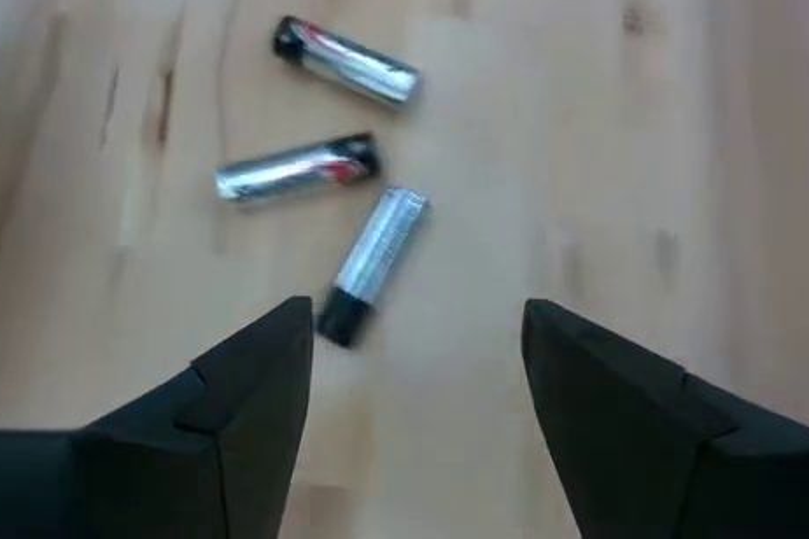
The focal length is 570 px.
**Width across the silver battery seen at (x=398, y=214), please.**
Best guess: 1.2 centimetres.

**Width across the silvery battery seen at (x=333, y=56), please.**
Best guess: 1.3 centimetres.

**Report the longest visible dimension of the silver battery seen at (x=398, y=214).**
It comes to about 3.5 centimetres.

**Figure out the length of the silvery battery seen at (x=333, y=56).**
I make the silvery battery seen at (x=333, y=56) about 5.1 centimetres.

